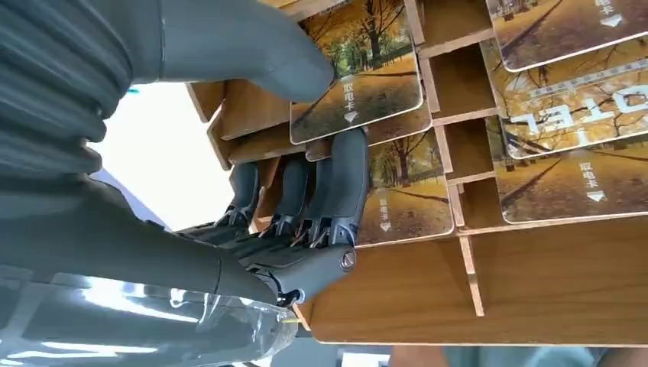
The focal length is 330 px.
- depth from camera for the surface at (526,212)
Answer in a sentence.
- The camera sees the surface at (526,212) at a depth of 12.3 centimeters.
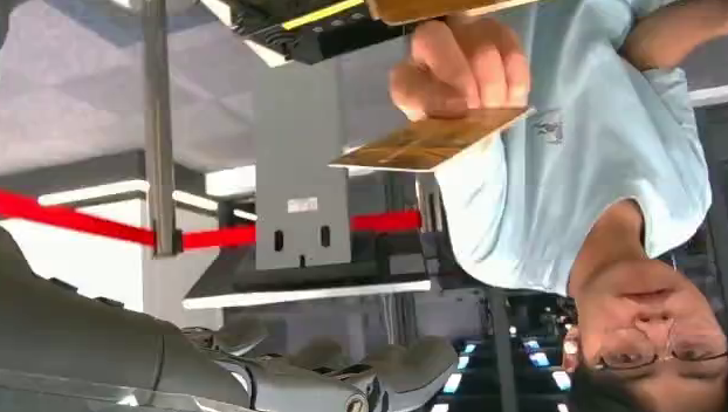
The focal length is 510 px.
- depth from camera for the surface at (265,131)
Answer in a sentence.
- The camera sees the surface at (265,131) at a depth of 116.6 centimeters.
